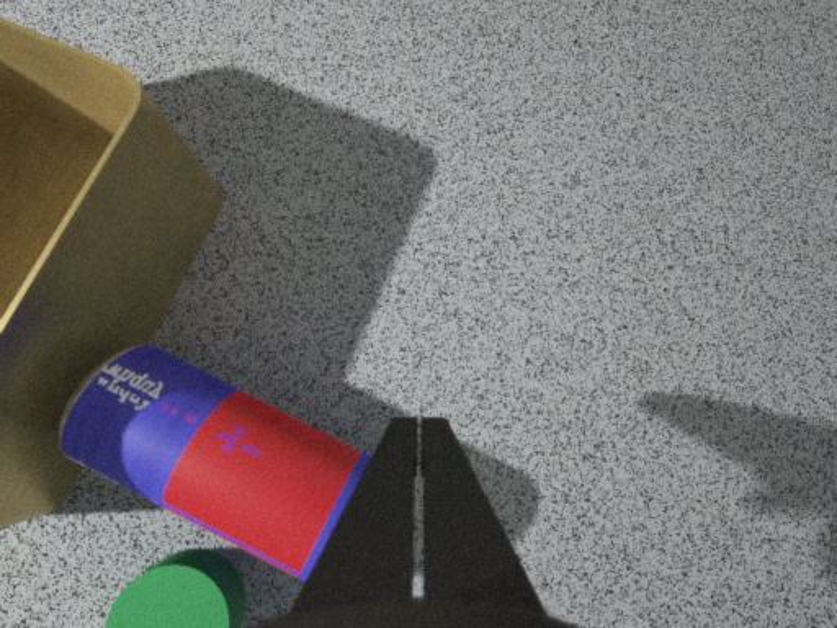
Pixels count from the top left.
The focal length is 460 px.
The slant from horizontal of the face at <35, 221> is 0 deg.
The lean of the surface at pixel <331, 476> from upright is 53 deg.
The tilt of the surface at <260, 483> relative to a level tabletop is 8 deg.
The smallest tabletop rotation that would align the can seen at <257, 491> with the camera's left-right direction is 26 deg.
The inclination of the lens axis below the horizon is 78 deg.
